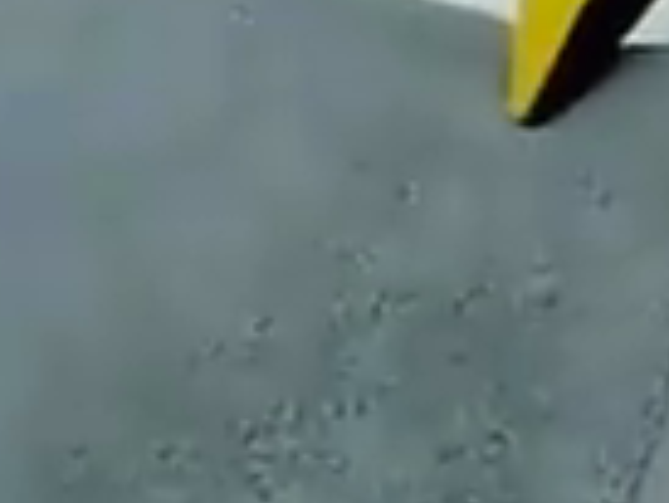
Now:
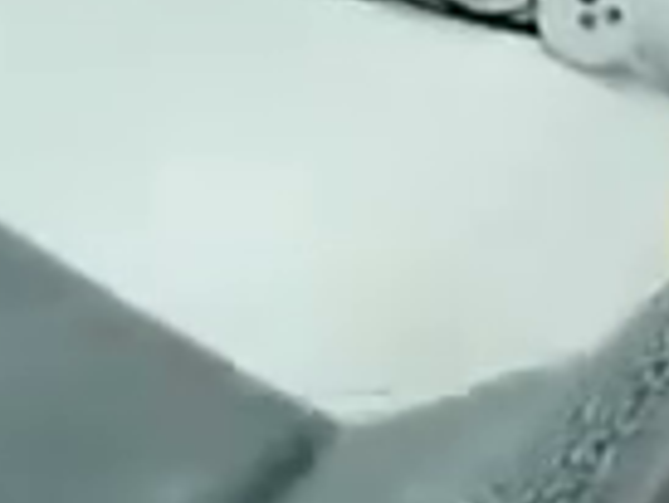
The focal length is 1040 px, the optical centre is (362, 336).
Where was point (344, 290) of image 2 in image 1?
out of view
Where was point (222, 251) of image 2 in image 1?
out of view
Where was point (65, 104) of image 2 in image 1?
out of view
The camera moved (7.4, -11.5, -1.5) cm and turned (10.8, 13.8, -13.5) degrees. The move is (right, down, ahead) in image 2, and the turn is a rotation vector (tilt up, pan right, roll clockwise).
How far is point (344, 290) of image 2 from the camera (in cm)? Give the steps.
In image 1: out of view, so can't triangulate
Depth ~ 39.8 cm
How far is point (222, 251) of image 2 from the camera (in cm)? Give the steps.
In image 1: out of view, so can't triangulate
Depth ~ 39.5 cm
